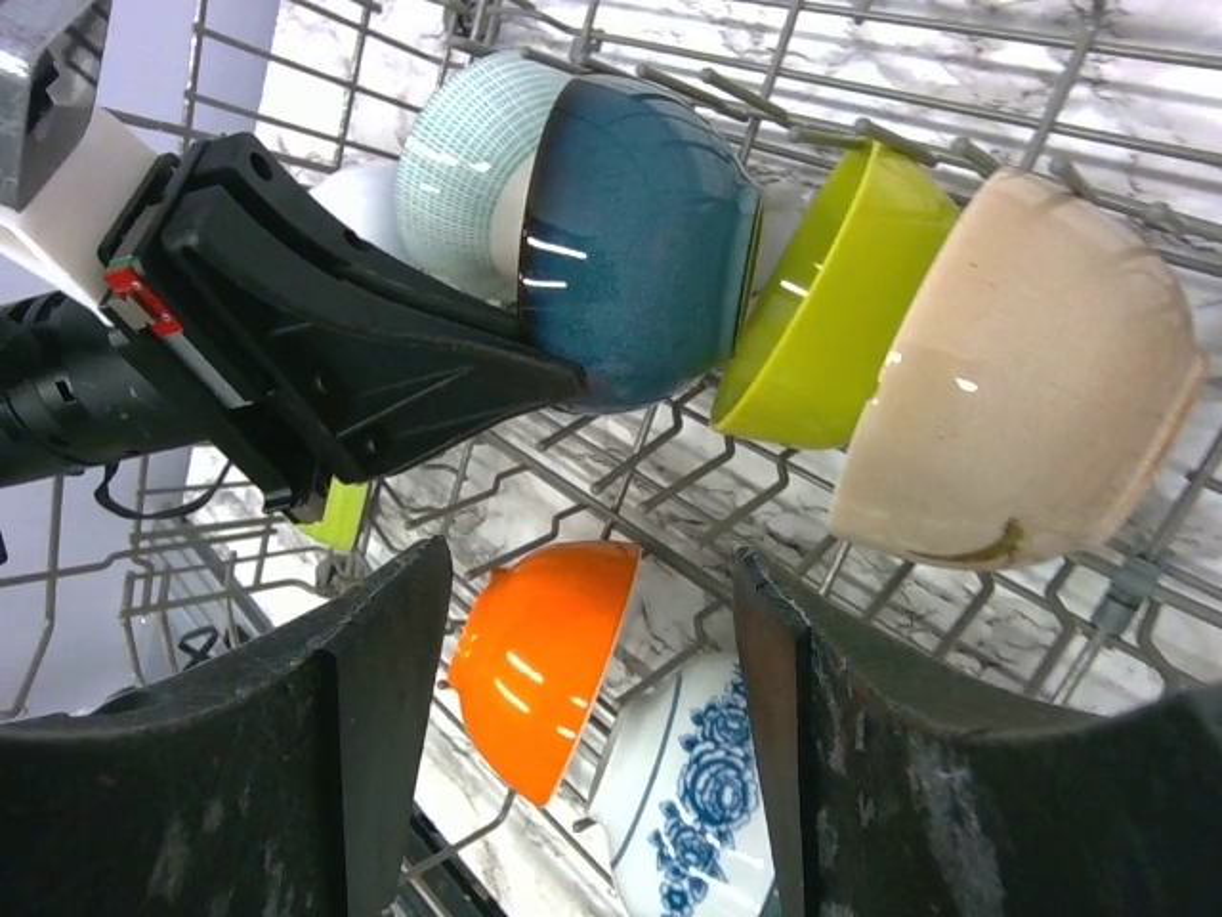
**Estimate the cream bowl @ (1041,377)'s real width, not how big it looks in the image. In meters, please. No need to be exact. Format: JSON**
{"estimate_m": 0.07}

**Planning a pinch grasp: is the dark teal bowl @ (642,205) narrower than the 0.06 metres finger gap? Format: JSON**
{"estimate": false}

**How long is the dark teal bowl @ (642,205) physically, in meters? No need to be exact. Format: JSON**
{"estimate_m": 0.11}

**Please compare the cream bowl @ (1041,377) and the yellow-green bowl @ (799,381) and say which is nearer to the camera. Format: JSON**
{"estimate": "cream bowl"}

